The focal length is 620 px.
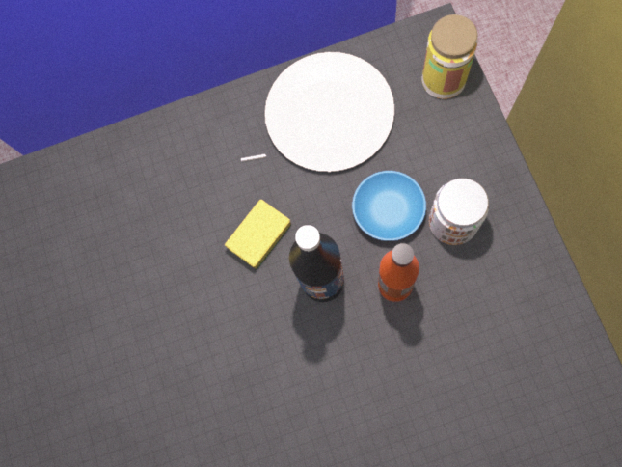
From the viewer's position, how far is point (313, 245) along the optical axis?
803mm

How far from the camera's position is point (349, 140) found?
1158 millimetres

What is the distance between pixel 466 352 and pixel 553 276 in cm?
20.1

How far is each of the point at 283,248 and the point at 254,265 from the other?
6.6cm

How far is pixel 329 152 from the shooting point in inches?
45.30

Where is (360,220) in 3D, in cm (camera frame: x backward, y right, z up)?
(-109.7, 8.7, 2.3)

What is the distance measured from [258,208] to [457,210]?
13.68 inches

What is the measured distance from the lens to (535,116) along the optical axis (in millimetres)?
1740

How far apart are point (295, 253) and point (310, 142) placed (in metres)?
0.338

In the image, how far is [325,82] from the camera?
1.193m

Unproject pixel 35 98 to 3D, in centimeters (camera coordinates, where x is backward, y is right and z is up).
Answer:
(-150.2, -65.5, 32.0)

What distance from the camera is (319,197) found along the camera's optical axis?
1.138 metres

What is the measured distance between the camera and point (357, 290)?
1087mm

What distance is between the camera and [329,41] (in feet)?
5.562

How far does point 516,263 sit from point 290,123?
481 millimetres

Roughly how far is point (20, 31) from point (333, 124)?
67.4 centimetres

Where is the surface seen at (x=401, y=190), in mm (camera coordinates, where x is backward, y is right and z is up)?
(-1120, 163, 77)

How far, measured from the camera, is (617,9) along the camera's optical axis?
1212mm
